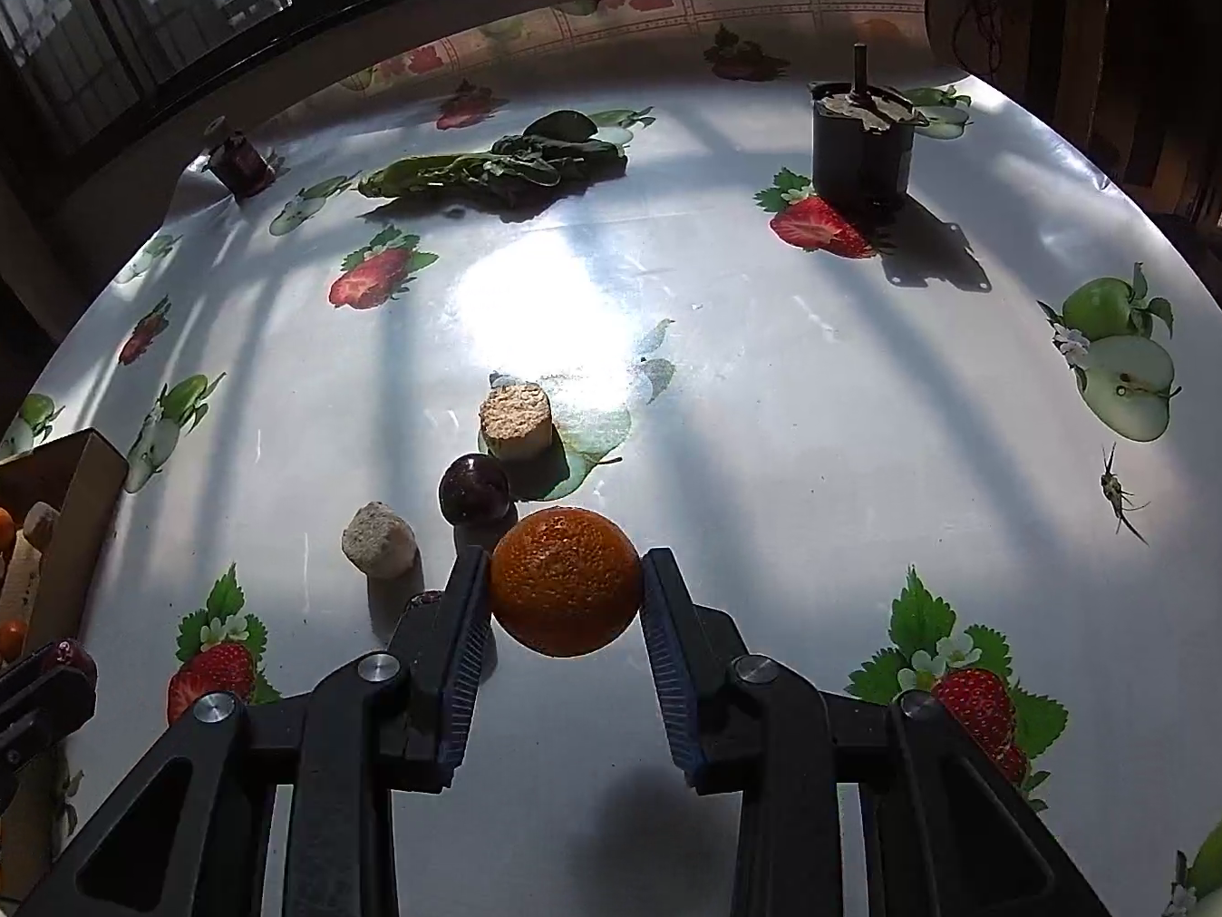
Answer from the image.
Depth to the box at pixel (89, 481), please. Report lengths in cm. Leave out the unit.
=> 23.9
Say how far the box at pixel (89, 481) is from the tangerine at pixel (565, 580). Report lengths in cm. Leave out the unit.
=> 30.8
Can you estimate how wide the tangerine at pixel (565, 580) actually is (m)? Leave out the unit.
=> 0.031
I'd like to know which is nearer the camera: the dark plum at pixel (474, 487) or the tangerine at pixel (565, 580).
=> tangerine
